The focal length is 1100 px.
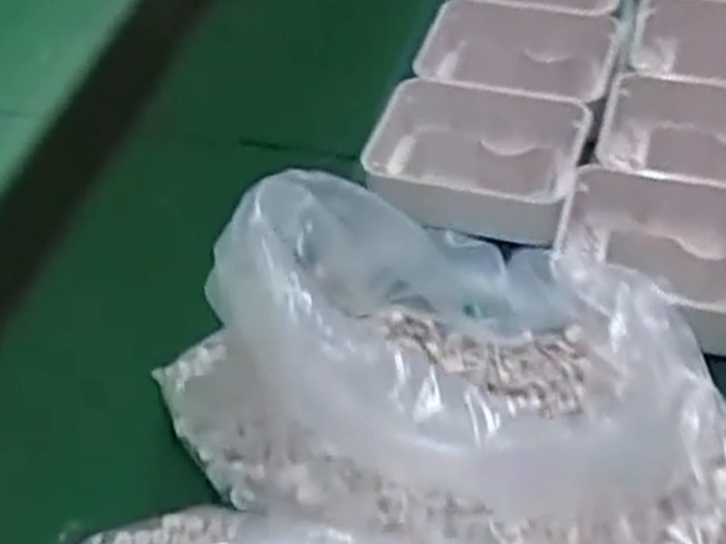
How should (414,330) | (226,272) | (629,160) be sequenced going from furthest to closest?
(629,160), (414,330), (226,272)

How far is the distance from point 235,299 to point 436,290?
146 mm

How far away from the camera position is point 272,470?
1.821 feet

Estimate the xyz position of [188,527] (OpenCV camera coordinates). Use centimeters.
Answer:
(-7.9, 11.6, 50.6)

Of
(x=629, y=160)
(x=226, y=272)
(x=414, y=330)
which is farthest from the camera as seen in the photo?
(x=629, y=160)

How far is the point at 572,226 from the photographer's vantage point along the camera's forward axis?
64.7 centimetres

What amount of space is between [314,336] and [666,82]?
14.34 inches

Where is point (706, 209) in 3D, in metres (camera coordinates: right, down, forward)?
(0.198, -0.036, 0.624)

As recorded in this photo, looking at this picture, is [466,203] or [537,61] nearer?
[466,203]

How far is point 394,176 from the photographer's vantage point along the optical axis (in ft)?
2.17

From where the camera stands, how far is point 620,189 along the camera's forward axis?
0.64 m

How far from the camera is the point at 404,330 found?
0.60m

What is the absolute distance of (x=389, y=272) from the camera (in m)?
0.57

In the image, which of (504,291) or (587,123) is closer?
(504,291)

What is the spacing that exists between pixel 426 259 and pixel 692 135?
0.20m

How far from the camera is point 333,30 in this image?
0.85 meters

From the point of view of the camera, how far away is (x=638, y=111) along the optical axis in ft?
2.24

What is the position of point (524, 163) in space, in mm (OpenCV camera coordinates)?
(99, -66, 665)

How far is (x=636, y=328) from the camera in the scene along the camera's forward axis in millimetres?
518

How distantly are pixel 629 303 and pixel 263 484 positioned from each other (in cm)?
20.1

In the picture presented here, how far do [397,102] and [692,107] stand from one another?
18.7cm

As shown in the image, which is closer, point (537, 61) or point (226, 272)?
point (226, 272)

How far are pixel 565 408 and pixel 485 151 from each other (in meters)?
0.19
